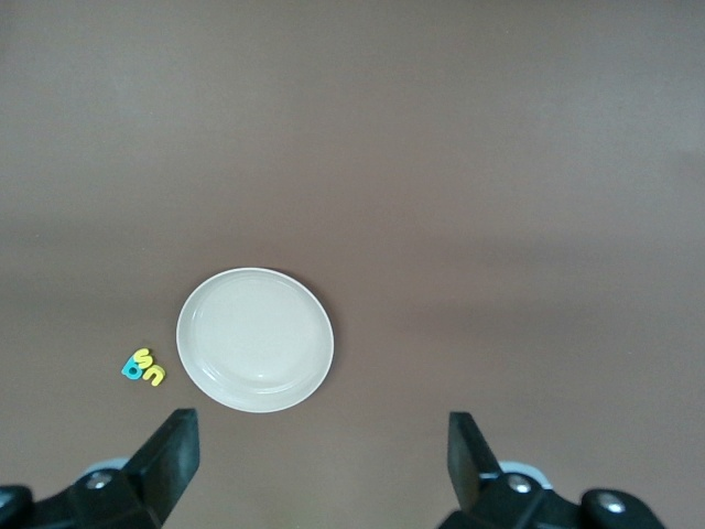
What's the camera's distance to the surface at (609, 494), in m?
Approximately 0.097 m
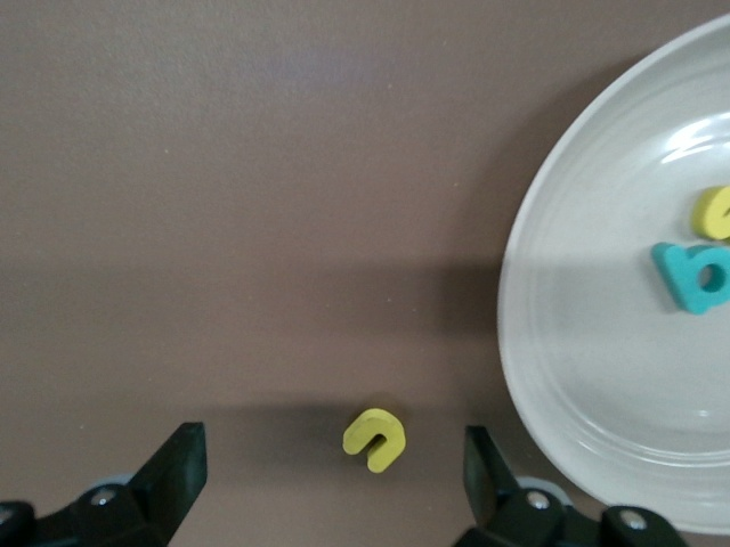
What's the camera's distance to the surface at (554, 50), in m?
Approximately 0.164 m
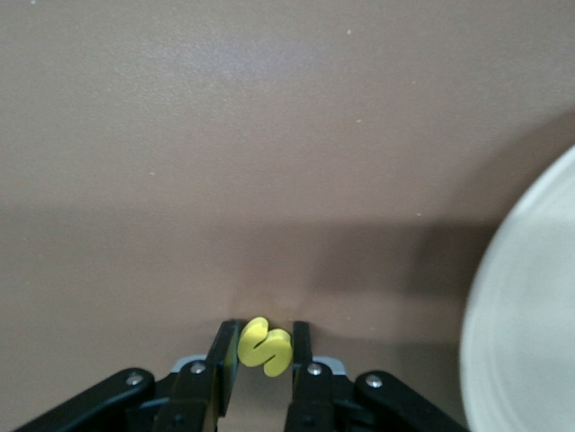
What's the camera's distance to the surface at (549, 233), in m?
Approximately 0.134 m
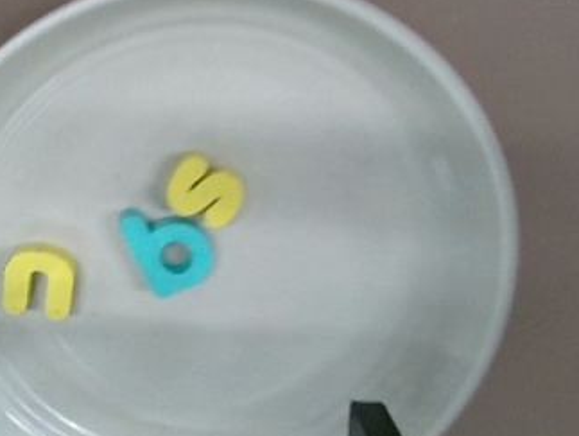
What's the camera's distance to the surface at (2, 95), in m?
Approximately 0.194 m
